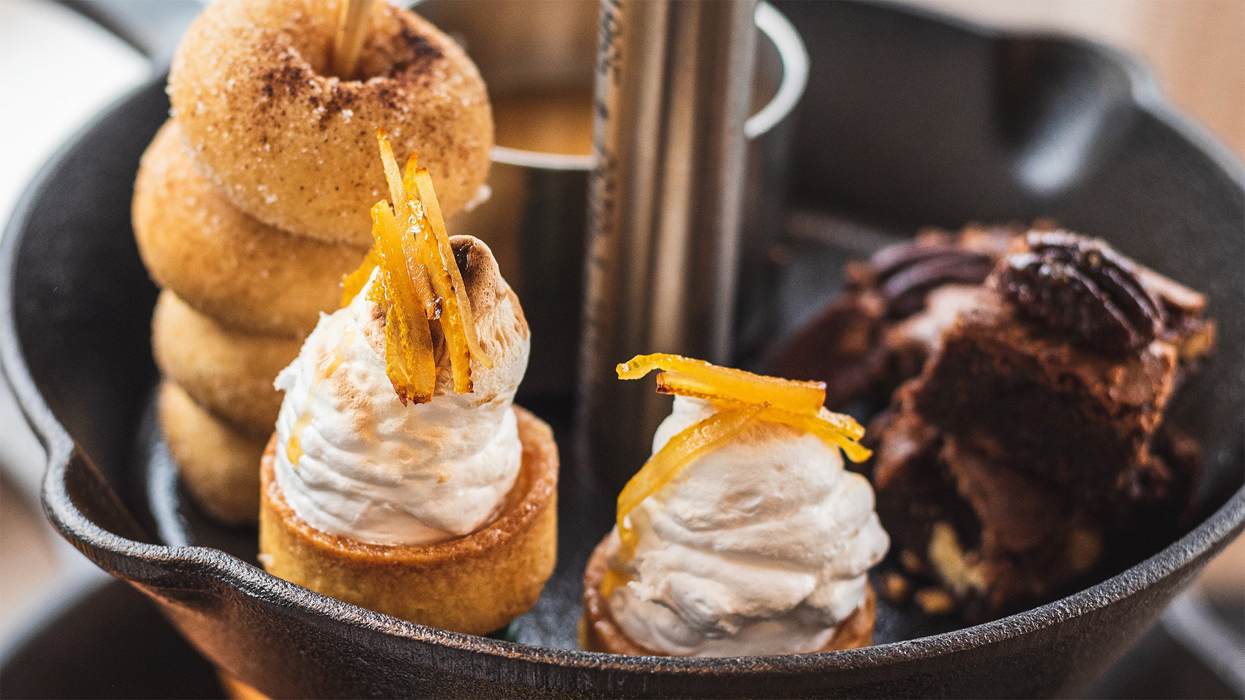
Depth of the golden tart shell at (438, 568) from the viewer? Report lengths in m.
0.275
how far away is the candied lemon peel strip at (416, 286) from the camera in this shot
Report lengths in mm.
256
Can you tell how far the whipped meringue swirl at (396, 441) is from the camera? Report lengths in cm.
26.9
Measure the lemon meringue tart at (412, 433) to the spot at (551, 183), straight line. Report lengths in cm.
9.1
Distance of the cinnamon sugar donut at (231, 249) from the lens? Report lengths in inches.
12.0
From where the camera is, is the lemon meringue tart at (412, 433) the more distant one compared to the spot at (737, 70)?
no
